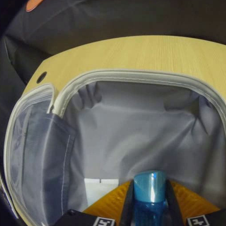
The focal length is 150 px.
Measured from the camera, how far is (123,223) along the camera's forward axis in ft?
0.212

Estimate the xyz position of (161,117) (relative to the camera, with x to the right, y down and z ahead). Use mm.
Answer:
(71, 7, 194)

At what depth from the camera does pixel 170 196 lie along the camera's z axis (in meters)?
0.096

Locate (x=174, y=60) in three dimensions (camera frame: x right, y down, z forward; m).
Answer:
(0.130, -0.137, 0.269)

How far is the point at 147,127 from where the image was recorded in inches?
7.70

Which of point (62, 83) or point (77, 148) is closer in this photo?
point (77, 148)

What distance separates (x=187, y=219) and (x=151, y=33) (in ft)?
1.500

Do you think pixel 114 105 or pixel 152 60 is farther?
pixel 152 60

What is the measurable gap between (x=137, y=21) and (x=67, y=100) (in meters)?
0.323

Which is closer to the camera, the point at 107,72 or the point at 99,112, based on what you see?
the point at 107,72

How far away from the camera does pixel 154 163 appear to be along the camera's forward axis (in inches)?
6.69

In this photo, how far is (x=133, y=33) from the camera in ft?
1.175

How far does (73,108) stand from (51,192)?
12.9cm

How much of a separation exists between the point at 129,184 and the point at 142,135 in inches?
3.23

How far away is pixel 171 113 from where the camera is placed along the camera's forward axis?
0.622 feet

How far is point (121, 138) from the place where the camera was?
0.198m

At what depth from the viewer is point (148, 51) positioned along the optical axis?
0.307 meters
